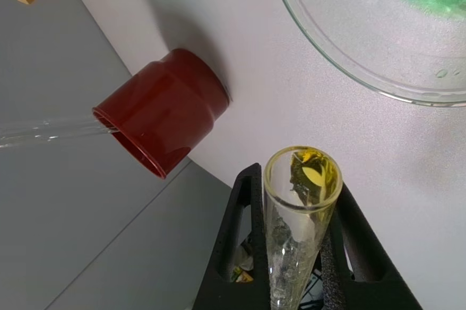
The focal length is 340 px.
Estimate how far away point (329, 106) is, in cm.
21.6
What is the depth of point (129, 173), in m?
0.551
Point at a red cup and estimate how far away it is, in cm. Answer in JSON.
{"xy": [163, 109], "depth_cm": 27.0}
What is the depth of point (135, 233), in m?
0.631
